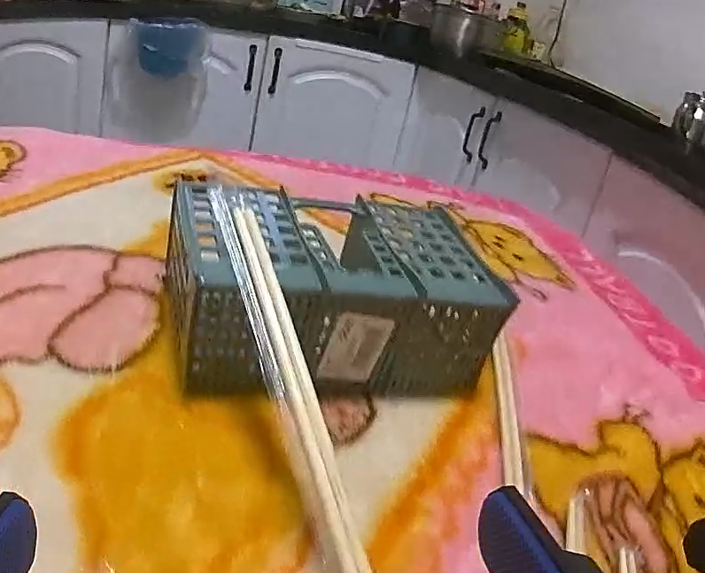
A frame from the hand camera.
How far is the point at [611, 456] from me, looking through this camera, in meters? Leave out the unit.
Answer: 0.291
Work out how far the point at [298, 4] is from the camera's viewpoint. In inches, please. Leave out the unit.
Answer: 67.1
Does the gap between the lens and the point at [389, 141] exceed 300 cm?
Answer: no
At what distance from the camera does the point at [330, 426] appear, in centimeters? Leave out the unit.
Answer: 25.9
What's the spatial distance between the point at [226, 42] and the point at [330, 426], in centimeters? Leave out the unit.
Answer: 127.2
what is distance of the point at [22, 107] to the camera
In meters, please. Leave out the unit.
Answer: 1.204
